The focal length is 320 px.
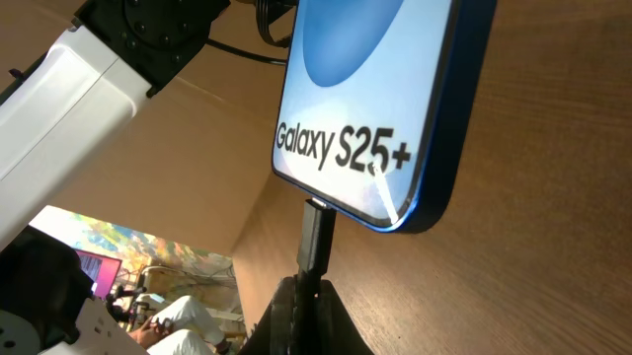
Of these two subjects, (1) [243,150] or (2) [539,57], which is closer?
(2) [539,57]

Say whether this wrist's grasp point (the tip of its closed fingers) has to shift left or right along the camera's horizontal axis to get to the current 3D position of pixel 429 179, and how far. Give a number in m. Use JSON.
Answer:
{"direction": "right", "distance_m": 0.019}

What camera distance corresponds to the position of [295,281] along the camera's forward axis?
8.8 centimetres

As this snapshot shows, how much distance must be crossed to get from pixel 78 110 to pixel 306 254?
19.1 cm

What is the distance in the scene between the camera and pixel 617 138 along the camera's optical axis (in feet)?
0.82

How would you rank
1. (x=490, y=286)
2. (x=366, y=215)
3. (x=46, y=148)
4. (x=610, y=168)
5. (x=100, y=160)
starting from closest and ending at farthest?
(x=366, y=215) → (x=46, y=148) → (x=610, y=168) → (x=490, y=286) → (x=100, y=160)

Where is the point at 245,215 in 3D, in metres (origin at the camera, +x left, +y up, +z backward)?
(0.191, -0.110, -0.905)

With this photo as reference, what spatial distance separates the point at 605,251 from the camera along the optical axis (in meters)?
0.23

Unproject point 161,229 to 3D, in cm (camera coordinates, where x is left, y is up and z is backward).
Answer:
(40.2, -14.0, -84.6)

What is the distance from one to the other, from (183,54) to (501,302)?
0.32 metres

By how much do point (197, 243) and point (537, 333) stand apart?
81.7 centimetres

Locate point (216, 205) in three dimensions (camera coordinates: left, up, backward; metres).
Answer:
(0.261, -0.079, -0.868)

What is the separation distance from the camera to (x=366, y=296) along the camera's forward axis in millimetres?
412

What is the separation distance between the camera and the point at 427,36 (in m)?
0.05

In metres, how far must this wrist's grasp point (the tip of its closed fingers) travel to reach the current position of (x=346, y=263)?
0.39

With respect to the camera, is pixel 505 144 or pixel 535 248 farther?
pixel 505 144

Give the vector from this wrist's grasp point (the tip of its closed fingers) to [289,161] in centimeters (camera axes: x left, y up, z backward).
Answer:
(0.7, 3.9, -0.3)

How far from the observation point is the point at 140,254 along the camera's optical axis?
2.48 metres

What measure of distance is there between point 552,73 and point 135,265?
9.181 ft

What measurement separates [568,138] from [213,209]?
78.0cm

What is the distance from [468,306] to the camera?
0.30 m

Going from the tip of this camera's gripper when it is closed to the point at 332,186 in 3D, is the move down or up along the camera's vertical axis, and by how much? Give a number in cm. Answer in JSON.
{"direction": "up", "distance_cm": 3.2}

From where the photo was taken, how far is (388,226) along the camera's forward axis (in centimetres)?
5.5

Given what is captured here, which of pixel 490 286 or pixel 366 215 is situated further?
pixel 490 286

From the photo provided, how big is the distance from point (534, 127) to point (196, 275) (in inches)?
105.49

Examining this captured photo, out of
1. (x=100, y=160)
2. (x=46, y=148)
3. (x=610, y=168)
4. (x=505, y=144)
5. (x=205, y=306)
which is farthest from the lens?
(x=205, y=306)

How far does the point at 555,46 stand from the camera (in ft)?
1.06
